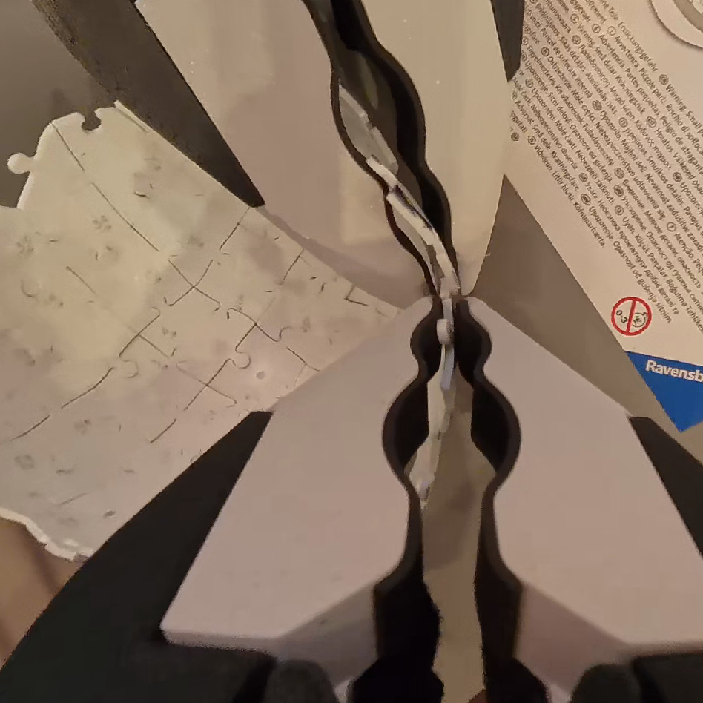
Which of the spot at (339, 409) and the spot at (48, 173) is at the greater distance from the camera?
The spot at (48, 173)
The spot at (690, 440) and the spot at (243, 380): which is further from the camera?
The spot at (243, 380)
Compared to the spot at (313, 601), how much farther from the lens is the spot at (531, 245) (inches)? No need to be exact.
About 5 inches
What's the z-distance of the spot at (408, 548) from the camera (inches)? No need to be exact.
About 3 inches
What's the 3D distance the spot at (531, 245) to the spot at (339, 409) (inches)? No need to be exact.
About 5 inches
